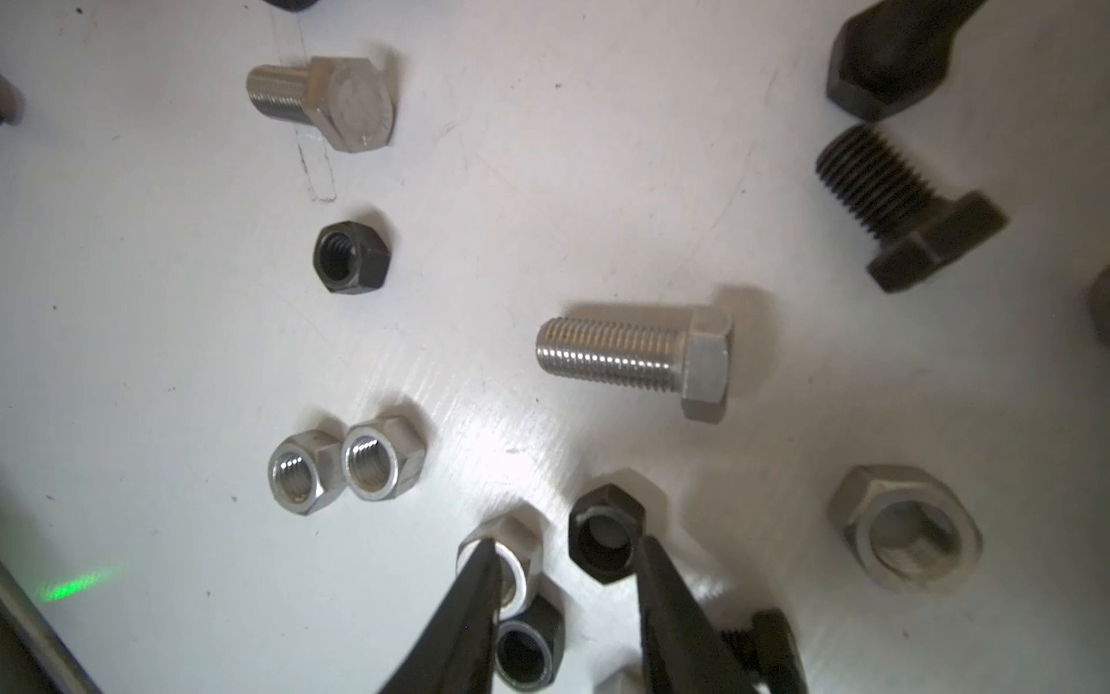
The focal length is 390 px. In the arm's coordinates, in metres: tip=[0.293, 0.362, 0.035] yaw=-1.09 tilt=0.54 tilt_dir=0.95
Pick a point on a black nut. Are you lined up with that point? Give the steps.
Black nut: pixel (603, 541)
Where the gripper would land: (578, 530)
Error right in the image ≈ 0.006 m
Error up in the image ≈ -0.006 m
Image right, in the arm's axes = (cos(yaw), sin(yaw)) = (cos(-1.09), sin(-1.09)) = (0.462, -0.887)
Image up, in the arm's axes = (-sin(yaw), cos(yaw)) = (0.887, 0.462)
Move = error right × image right + error up × image up = 0.006 × (0.462, -0.887) + (-0.006) × (0.887, 0.462) = (-0.003, -0.008) m
Target = tip + move = (0.293, 0.362) + (-0.003, -0.008) = (0.290, 0.354) m
Distance to move = √((-0.003)² + (-0.008)²) = 0.009 m
Lined up (within 0.02 m)? 0.009 < 0.02, so yes
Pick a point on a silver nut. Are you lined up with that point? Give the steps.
Silver nut: pixel (519, 544)
Where the gripper would land: (578, 530)
Error right in the image ≈ -0.019 m
Error up in the image ≈ -0.008 m
Image right, in the arm's axes = (cos(yaw), sin(yaw)) = (cos(-1.09), sin(-1.09)) = (0.462, -0.887)
Image up, in the arm's axes = (-sin(yaw), cos(yaw)) = (0.887, 0.462)
Move = error right × image right + error up × image up = -0.019 × (0.462, -0.887) + (-0.008) × (0.887, 0.462) = (-0.016, 0.013) m
Target = tip + move = (0.293, 0.362) + (-0.016, 0.013) = (0.277, 0.375) m
Distance to move = √((-0.016)² + 0.013²) = 0.021 m
Lined up (within 0.02 m)? 0.021 ≥ 0.02, so no
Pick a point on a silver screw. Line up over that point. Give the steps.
Silver screw: pixel (636, 354)
Where the gripper would land: (578, 530)
Error right in the image ≈ 0.017 m
Error up in the image ≈ 0.046 m
Image right, in the arm's axes = (cos(yaw), sin(yaw)) = (cos(-1.09), sin(-1.09)) = (0.462, -0.887)
Image up, in the arm's axes = (-sin(yaw), cos(yaw)) = (0.887, 0.462)
Move = error right × image right + error up × image up = 0.017 × (0.462, -0.887) + 0.046 × (0.887, 0.462) = (0.049, 0.006) m
Target = tip + move = (0.293, 0.362) + (0.049, 0.006) = (0.342, 0.368) m
Distance to move = √(0.049² + 0.006²) = 0.049 m
Lined up before the move (within 0.02 m)? 0.049 ≥ 0.02, so no
